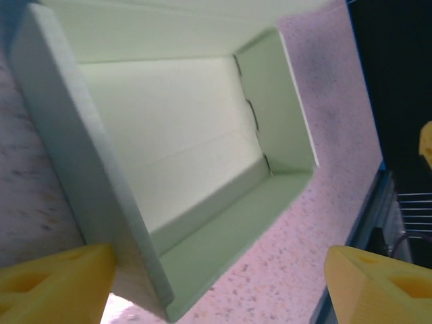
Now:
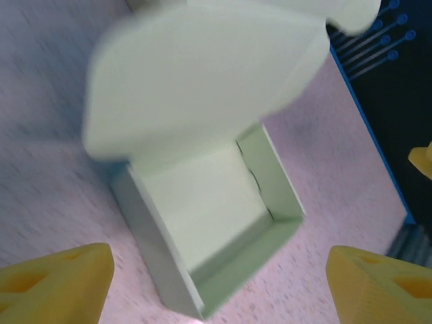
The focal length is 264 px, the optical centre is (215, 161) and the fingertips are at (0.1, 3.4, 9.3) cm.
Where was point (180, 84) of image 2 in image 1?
out of view
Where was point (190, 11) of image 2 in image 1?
out of view
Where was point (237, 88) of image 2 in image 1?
out of view
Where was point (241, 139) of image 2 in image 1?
[243, 50]
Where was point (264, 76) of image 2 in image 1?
out of view
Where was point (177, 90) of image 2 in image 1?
out of view
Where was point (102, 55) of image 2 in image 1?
out of view
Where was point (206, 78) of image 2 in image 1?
out of view
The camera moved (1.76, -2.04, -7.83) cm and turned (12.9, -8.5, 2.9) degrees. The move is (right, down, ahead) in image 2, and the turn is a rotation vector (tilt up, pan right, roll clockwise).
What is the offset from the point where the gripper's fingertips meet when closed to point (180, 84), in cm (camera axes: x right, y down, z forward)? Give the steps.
Match in image 1: out of view, so can't triangulate
Depth by eye ≈ 13.8 cm
Right of the camera = (x - centre x) × depth / focal length = (180 - 215) × 13.8 / 264 = -1.8 cm
Down from the camera = (y - centre y) × depth / focal length = (84 - 161) × 13.8 / 264 = -4.0 cm
Offset = (right, down, depth) - fingertips = (-1.8, -4.0, 13.8) - (0.1, 3.4, 9.3) = (-1.9, -7.4, 4.5) cm
Between the fingers? no
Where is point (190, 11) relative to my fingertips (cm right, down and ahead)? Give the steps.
Match in image 1: out of view, so can't triangulate
Depth by eye ≈ 10.9 cm
Right of the camera = (x - centre x) × depth / focal length = (190 - 215) × 10.9 / 264 = -1.0 cm
Down from the camera = (y - centre y) × depth / focal length = (11 - 161) × 10.9 / 264 = -6.2 cm
Offset = (right, down, depth) - fingertips = (-1.0, -6.2, 10.9) - (0.1, 3.4, 9.3) = (-1.1, -9.6, 1.6) cm
Between the fingers? no
